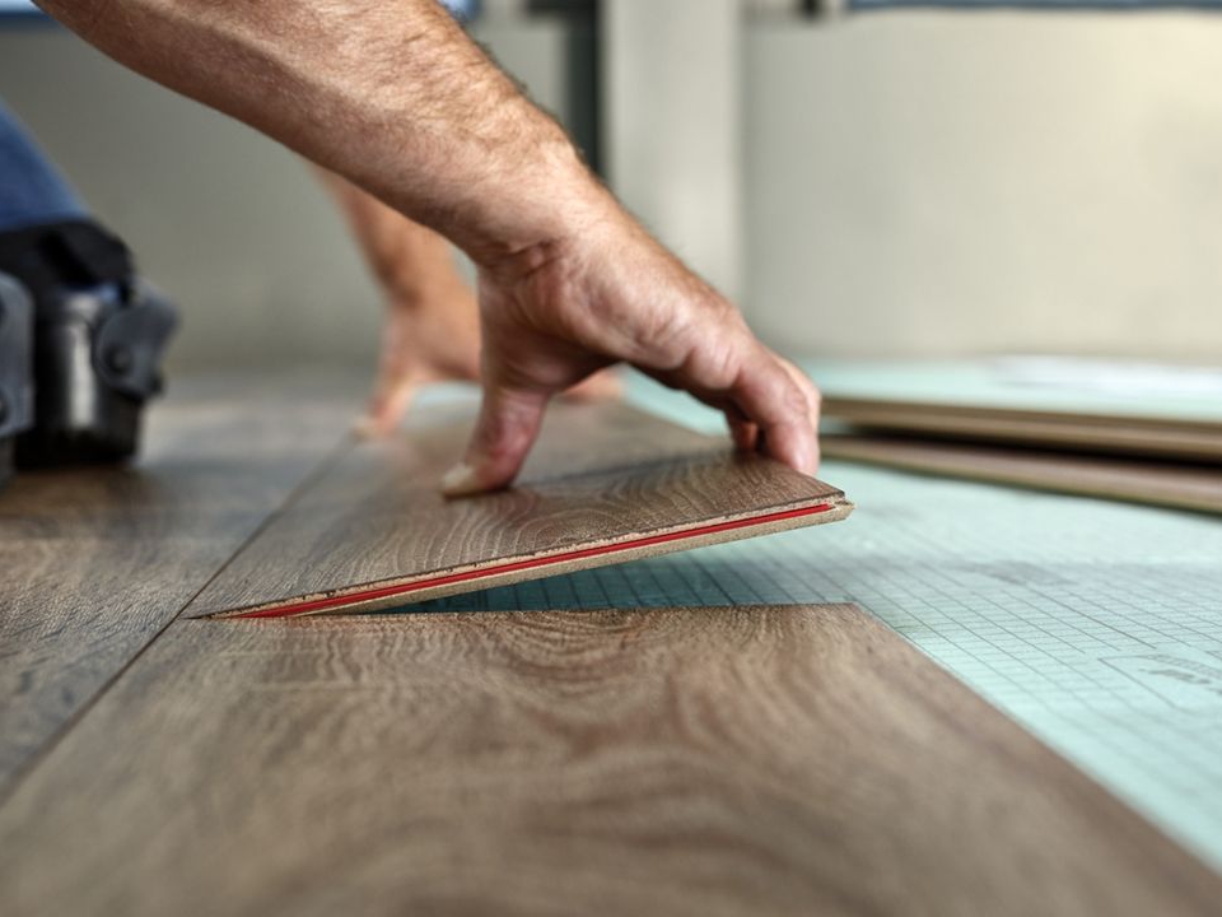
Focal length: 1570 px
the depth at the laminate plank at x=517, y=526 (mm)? approx. 442mm
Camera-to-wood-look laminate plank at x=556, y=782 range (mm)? approx. 295mm
